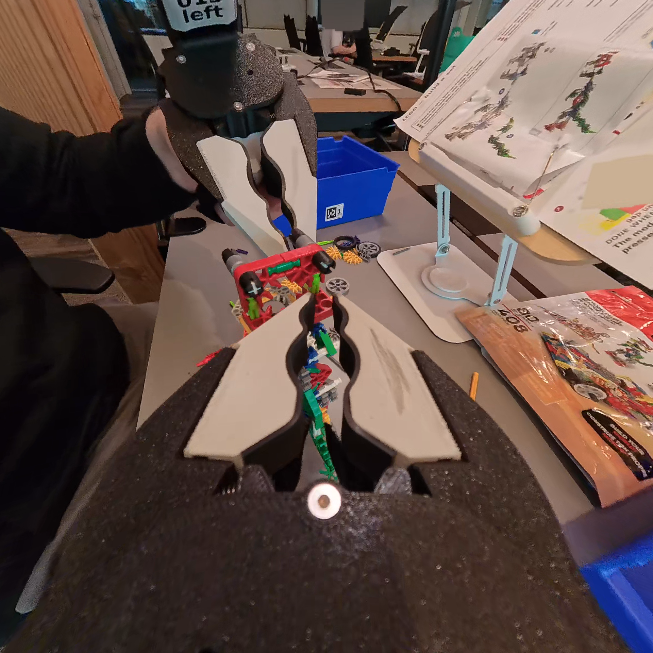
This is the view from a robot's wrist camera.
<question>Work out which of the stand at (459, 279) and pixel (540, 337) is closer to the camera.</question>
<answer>I'd say pixel (540, 337).</answer>
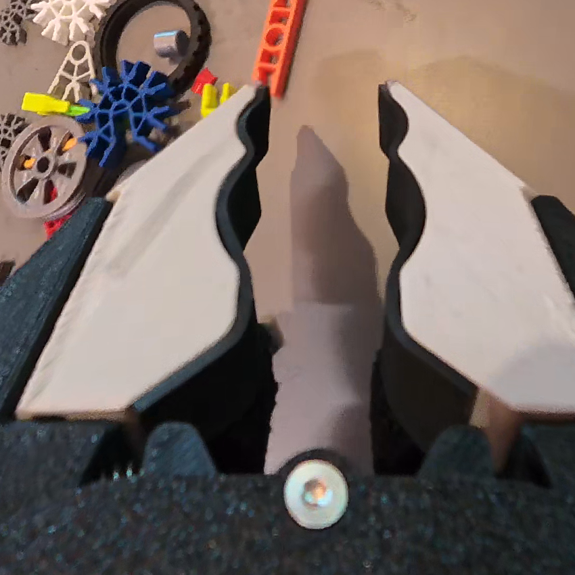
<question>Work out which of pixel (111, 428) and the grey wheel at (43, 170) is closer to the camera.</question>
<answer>I'd say pixel (111, 428).</answer>
